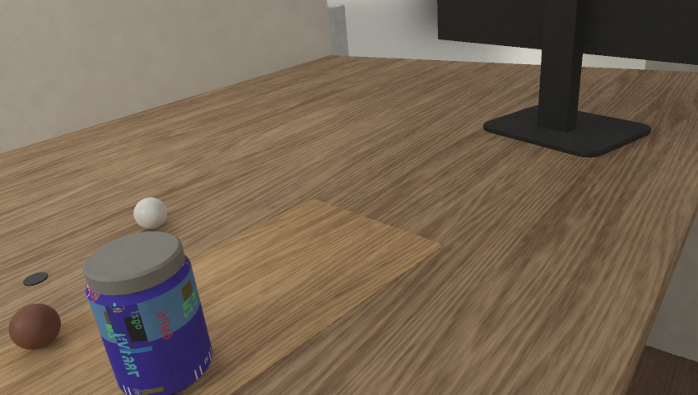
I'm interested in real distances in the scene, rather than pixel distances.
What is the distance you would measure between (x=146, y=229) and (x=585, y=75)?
100.8 centimetres

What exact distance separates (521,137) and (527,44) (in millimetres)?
163

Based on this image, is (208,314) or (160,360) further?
(208,314)

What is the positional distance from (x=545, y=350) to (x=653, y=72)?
99.8 cm

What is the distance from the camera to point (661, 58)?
711 mm

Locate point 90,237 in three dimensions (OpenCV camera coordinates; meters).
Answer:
(-0.326, 0.051, 0.670)

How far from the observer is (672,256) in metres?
0.518

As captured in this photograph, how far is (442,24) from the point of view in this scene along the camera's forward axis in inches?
40.41

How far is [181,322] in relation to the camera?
38.7 cm

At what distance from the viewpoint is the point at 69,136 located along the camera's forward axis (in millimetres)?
1121

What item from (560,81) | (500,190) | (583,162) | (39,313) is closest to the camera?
(39,313)

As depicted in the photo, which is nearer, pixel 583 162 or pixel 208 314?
pixel 208 314

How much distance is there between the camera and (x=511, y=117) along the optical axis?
936 mm

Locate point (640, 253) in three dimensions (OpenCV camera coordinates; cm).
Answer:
(29.1, 5.5, 52.8)

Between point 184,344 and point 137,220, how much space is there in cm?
31.2

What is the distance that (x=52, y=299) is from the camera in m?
0.545

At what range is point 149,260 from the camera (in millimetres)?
374
